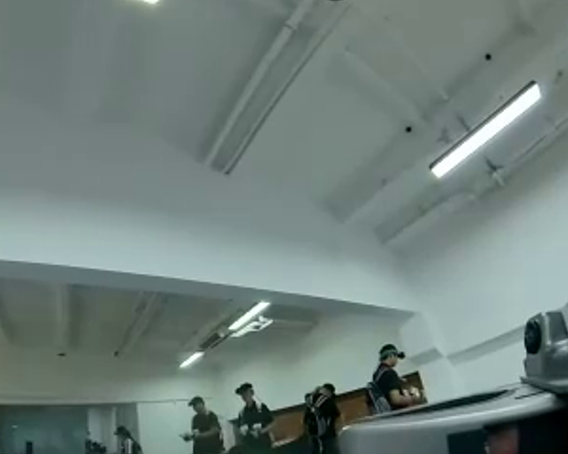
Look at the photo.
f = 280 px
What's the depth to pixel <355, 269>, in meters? 2.77
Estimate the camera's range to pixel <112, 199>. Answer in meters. 1.57
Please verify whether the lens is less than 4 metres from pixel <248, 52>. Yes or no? Yes.
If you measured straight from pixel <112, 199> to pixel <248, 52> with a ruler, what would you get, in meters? 1.45
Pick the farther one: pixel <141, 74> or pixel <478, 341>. pixel <478, 341>
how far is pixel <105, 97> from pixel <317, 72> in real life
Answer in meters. 1.58
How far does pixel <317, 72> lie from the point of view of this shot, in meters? 2.21
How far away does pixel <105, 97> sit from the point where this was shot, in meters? 1.93
